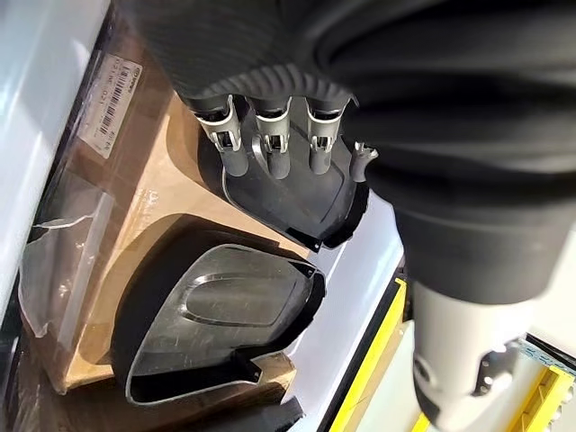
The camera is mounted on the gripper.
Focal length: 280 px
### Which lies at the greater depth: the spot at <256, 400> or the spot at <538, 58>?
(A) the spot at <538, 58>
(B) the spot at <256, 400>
(B) the spot at <256, 400>

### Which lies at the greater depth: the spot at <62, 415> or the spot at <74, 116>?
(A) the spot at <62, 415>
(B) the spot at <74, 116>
(B) the spot at <74, 116>

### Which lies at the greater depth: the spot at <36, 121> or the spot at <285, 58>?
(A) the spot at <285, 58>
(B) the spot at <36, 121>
(B) the spot at <36, 121>

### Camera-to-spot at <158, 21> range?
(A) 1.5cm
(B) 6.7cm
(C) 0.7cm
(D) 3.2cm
(B) 6.7cm

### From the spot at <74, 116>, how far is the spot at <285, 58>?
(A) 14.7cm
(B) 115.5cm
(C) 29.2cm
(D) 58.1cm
(C) 29.2cm

